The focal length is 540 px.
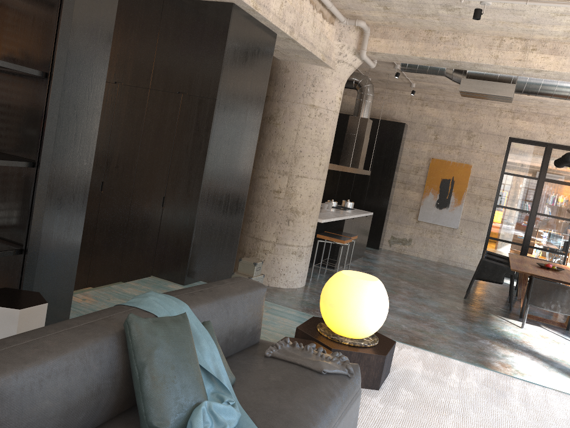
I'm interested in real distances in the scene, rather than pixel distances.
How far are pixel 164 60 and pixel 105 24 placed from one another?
1714 mm

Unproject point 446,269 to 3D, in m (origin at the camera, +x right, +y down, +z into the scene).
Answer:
(3.54, 1.21, 11.90)

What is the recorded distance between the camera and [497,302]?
9.32m

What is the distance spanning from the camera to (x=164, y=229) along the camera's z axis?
503 centimetres

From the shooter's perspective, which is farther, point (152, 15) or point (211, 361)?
point (152, 15)

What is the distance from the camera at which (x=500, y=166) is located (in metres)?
12.2

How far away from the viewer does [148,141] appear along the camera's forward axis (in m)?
5.06

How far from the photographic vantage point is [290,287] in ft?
24.7

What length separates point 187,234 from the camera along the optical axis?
494 centimetres

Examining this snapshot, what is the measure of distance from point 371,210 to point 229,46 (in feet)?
28.2

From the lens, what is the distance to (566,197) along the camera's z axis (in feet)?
39.1

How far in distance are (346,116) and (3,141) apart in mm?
10432

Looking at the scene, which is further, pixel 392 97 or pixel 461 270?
pixel 392 97

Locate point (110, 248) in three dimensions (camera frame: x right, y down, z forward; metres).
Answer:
(-1.71, 0.34, 5.27)

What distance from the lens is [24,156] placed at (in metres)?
3.20

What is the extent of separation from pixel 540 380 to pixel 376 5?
4.45 meters

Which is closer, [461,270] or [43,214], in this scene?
[43,214]

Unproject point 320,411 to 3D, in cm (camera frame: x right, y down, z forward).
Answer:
(15, 81, 224)

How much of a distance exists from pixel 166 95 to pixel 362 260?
6872 millimetres

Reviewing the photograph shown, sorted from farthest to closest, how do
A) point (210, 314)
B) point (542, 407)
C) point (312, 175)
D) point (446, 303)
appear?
point (446, 303), point (312, 175), point (542, 407), point (210, 314)

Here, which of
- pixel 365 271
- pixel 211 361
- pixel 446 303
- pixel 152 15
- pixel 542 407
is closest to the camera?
pixel 211 361

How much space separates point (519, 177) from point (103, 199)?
32.6 feet

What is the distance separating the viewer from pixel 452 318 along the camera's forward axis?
7.60 meters
